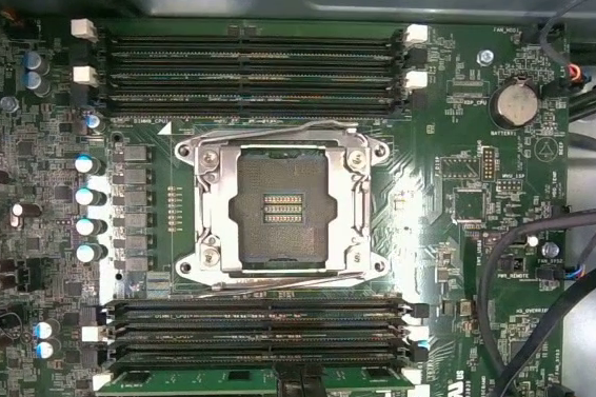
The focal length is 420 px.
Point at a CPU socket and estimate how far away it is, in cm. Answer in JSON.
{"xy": [280, 201], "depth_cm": 19.9}
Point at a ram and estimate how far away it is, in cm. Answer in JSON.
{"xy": [190, 379], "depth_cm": 18.6}
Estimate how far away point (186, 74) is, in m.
0.196
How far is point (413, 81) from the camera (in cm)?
18.6
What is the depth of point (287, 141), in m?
0.199
